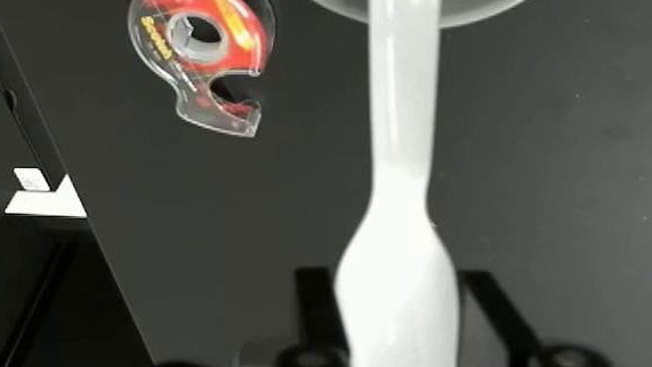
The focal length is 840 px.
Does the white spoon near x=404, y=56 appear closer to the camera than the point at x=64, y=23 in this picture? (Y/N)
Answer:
Y.
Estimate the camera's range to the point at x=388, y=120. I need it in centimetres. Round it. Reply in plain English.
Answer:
The point at x=388, y=120 appears at a camera distance of 17 centimetres.
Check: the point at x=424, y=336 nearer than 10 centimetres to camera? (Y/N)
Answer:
N.
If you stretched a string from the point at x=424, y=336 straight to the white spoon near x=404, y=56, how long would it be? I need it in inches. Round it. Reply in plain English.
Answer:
distance from the point at x=424, y=336 to the white spoon near x=404, y=56 is roughly 2 inches
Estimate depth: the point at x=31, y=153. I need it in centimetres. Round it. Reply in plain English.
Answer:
In camera coordinates, the point at x=31, y=153 has a depth of 71 centimetres.
